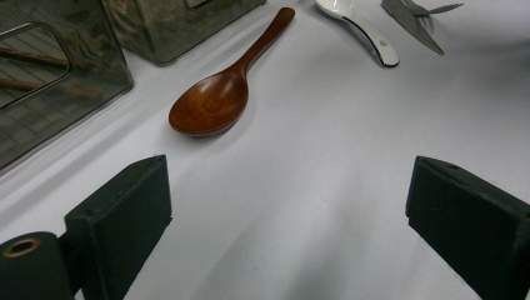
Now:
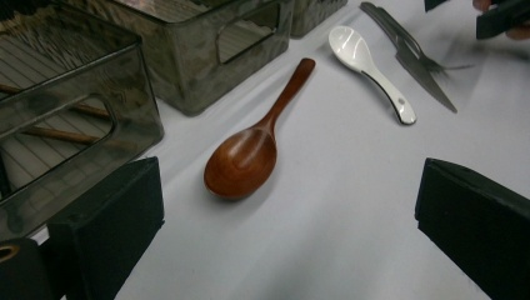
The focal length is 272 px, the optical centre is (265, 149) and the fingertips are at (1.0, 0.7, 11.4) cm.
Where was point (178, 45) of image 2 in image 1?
out of view
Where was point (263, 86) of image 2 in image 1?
[239, 37]
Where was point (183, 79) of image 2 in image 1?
[148, 23]
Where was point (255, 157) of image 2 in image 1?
[226, 100]
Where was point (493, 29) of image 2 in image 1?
out of view
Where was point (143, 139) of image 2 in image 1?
[109, 87]
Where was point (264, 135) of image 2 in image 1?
[236, 78]
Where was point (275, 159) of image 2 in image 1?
[246, 101]
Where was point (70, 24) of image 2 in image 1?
out of view
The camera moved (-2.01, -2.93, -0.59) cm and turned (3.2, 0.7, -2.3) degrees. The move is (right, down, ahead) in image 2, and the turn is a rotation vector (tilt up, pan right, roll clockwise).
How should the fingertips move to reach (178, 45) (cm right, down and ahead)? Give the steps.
In image 1: out of view, so can't triangulate
Depth ≈ 17.3 cm
Right of the camera = (x - centre x) × depth / focal length = (178 - 265) × 17.3 / 272 = -5.5 cm
Down from the camera = (y - centre y) × depth / focal length = (45 - 149) × 17.3 / 272 = -6.6 cm
From the fingertips = (right, down, depth) - fingertips = (-5.5, -6.6, 17.3) - (1.0, 0.7, 11.4) = (-6.5, -7.3, 5.9) cm
Between the fingers? no
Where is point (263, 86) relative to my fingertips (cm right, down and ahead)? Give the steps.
In image 1: (239, 37)
Lens distortion: small
Corrected for the turn = (239, 37) rotated by (-3.2, -0.7, 2.3) degrees = (240, 53)
Disparity in y = 53 - 86 = -33 px
Pixels from centre = 53 - 149 = -96 px
Depth = (focal length × move down - pixels from centre × move ahead) / disparity = (272 × (-2.93) - (-96) × (-0.59)) / (-33) = (-796.96 - 56.64) / (-33) = -853.6 / (-33) = 25.9 cm
Right of the camera = (x - centre x) × depth / focal length = (263 - 265) × 25.9 / 272 = -0.2 cm
Down from the camera = (y - centre y) × depth / focal length = (86 - 149) × 25.9 / 272 = -6.0 cm
From the fingertips = (right, down, depth) - fingertips = (-0.2, -6.0, 25.9) - (1.0, 0.7, 11.4) = (-1.2, -6.7, 14.5) cm
Between the fingers? no
